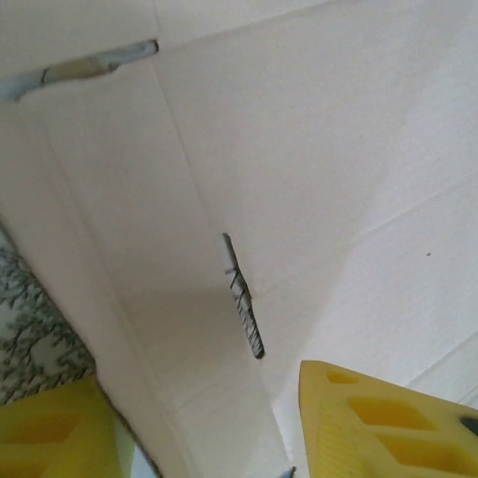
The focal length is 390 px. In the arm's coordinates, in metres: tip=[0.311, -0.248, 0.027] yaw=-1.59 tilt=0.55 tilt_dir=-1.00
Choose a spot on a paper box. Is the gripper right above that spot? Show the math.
Paper box: at (187, 329)
Spot straight below the gripper: (184, 349)
Error right in the image ≈ 0.001 m
Error up in the image ≈ 0.006 m
Image right, in the arm's axes = (cos(yaw), sin(yaw)) = (cos(-1.59), sin(-1.59)) = (-0.019, -1.000)
Image up, in the arm's axes = (-sin(yaw), cos(yaw)) = (1.000, -0.019)
Move = error right * image right + error up * image up = 0.001 * (-0.019, -1.000) + 0.006 * (1.000, -0.019) = (0.006, -0.001) m
New position = tip + move = (0.311, -0.248) + (0.006, -0.001) = (0.317, -0.249) m
Distance to move = sqrt(0.006^2 + (-0.001)^2) = 0.006 m
Lined up (within 0.02 m)? 0.006 < 0.02, so yes
